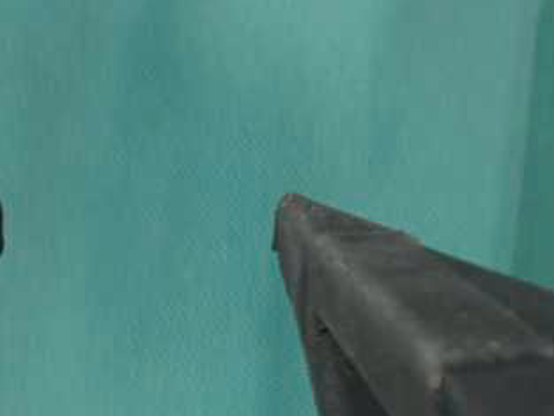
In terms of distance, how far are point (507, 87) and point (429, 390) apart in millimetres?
179

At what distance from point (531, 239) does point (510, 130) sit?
2.6 cm

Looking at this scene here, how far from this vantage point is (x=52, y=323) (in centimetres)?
23.6

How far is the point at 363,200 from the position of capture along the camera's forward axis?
25.4 cm

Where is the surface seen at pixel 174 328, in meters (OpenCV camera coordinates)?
(-0.021, 0.025, 0.240)

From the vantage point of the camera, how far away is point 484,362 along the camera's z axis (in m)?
0.093

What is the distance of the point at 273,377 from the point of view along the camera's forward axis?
23.9 centimetres

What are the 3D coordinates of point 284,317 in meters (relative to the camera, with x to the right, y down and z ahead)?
(0.001, 0.023, 0.244)

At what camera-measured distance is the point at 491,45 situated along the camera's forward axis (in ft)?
0.889

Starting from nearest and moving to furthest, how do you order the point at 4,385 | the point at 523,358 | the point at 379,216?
1. the point at 523,358
2. the point at 4,385
3. the point at 379,216

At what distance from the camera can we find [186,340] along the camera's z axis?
0.784 ft

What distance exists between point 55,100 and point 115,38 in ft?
0.067

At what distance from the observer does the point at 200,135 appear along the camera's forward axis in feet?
0.834

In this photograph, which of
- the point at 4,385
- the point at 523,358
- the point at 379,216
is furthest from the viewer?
the point at 379,216

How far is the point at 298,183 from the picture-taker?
0.254 meters

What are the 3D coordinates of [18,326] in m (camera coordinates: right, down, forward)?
(-0.053, 0.025, 0.235)

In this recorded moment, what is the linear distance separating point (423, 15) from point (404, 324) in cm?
17.8

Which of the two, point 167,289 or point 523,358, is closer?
point 523,358

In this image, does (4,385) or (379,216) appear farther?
(379,216)

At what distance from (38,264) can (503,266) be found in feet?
0.327

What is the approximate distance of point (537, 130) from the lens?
26.5cm

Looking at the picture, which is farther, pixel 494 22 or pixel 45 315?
pixel 494 22

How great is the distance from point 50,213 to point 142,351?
0.036m
